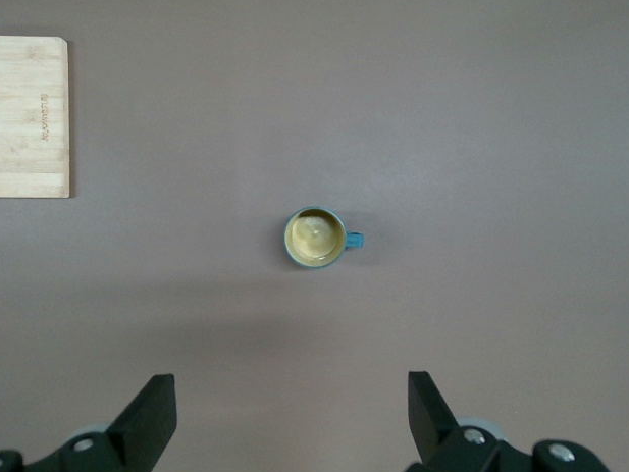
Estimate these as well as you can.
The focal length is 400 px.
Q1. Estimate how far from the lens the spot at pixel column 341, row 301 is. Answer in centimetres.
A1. About 61.8 centimetres.

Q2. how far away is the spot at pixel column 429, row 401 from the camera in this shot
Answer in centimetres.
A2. About 12.3 centimetres.

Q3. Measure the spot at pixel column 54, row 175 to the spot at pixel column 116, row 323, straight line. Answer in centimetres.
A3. About 24.8 centimetres.

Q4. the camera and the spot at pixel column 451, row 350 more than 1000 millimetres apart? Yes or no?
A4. No.

